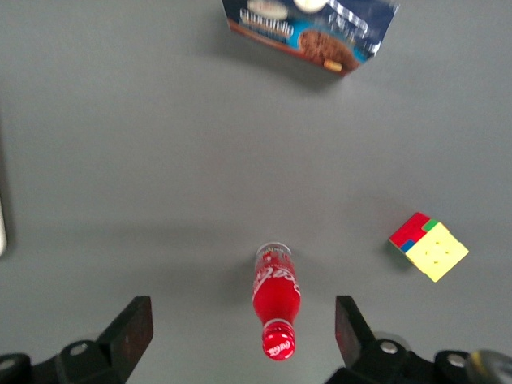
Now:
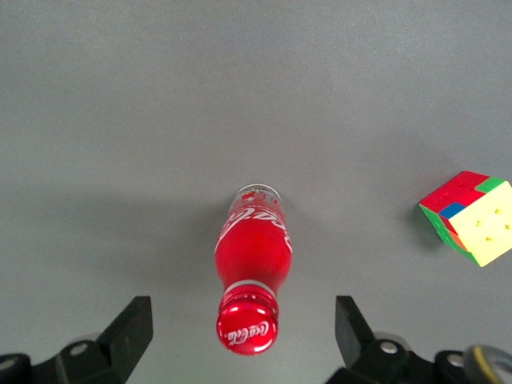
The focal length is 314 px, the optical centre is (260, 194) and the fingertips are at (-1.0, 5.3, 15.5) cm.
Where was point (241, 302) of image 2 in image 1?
[273, 332]
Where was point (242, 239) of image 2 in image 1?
[268, 293]
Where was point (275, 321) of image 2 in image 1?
[293, 340]
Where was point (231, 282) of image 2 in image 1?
[266, 320]
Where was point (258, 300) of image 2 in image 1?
[282, 330]
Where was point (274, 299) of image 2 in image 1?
[291, 328]
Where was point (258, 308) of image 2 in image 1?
[283, 334]
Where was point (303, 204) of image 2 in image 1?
[306, 250]
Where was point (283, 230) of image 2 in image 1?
[292, 280]
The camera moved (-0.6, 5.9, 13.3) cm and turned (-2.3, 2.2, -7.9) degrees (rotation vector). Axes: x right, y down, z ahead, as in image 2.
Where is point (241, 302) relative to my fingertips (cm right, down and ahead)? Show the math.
Same point in image 1: (273, 332)
Lens distortion: small
Without the rotation = (273, 332) rotated by (2.3, -2.2, 7.9) degrees = (243, 317)
Shift in y = 317 - 302 = 15 px
Pixels from centre = 317 - 194 = 123 px
Depth = (focal length · move down - pixels from centre · move ahead) / shift = (314 · 5.9 - 123 · 13.3) / 15 = (1852.6 - 1635.9) / 15 = 216.7 / 15 = 14.4 cm
Right of the camera = (x - centre x) · depth / focal length = (241 - 260) · 14.4 / 314 = -0.9 cm
Down from the camera = (y - centre y) · depth / focal length = (302 - 194) · 14.4 / 314 = 5.0 cm
From the fingertips = (right, down, depth) - fingertips = (-0.9, 5.0, 14.4) - (-1.0, 5.3, 15.5) = (0.1, -0.3, -1.1) cm
Would closing now pinch that exact spot? yes
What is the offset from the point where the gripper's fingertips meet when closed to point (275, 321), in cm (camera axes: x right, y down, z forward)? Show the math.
Same point in image 1: (293, 340)
Lens distortion: small
Without the rotation = (293, 340) rotated by (2.3, -2.2, 7.9) degrees = (261, 327)
Shift in x = 261 - 275 = -14 px
Pixels from centre = 261 - 260 = 1 px
Depth = (focal length · move right - pixels from centre · move ahead) / shift = (314 · (-0.6) - 1 · 13.3) / (-14) = (-188.4 - 13.3) / (-14) = -201.7 / (-14) = 14.4 cm
Right of the camera = (x - centre x) · depth / focal length = (275 - 260) · 14.4 / 314 = 0.7 cm
Down from the camera = (y - centre y) · depth / focal length = (321 - 194) · 14.4 / 314 = 5.8 cm
From the fingertips = (right, down, depth) - fingertips = (0.7, 5.8, 14.4) - (-1.0, 5.3, 15.5) = (1.7, 0.5, -1.1) cm
Would closing now pinch that exact spot? yes
